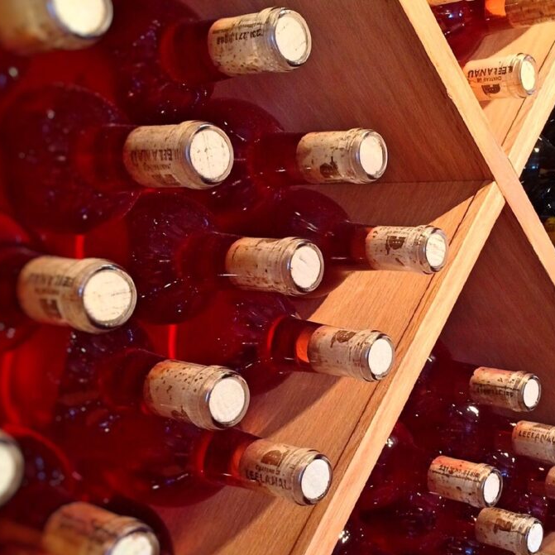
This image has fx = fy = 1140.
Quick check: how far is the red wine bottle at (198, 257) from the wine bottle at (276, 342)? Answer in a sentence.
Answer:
distance from the red wine bottle at (198, 257) to the wine bottle at (276, 342) is roughly 6.1 centimetres
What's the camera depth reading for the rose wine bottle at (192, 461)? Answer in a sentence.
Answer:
Looking through the camera, the rose wine bottle at (192, 461) is about 55.0 centimetres away.
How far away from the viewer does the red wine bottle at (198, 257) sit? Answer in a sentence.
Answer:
Relative to the camera, the red wine bottle at (198, 257) sits at a depth of 55.5 centimetres.
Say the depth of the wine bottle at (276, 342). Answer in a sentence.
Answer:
Seen from the camera, the wine bottle at (276, 342) lies at a depth of 58.3 centimetres.
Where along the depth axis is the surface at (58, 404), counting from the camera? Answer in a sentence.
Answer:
The distance from the camera to the surface at (58, 404) is 50.6 centimetres.
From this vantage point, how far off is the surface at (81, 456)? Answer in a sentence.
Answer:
The range from the camera to the surface at (81, 456) is 51.5 centimetres.
